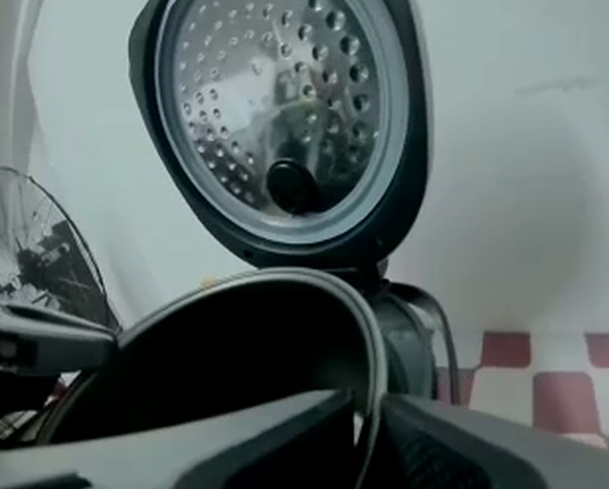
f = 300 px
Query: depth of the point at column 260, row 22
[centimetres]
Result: Approx. 17.9 centimetres.
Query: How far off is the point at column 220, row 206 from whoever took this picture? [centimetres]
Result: Approx. 29.0 centimetres.
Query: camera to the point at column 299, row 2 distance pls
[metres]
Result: Approx. 0.158 metres.
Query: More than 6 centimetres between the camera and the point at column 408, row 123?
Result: Yes.
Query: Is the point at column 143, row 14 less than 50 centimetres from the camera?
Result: Yes.
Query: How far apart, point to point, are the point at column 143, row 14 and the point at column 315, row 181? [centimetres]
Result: Approx. 20.9 centimetres.
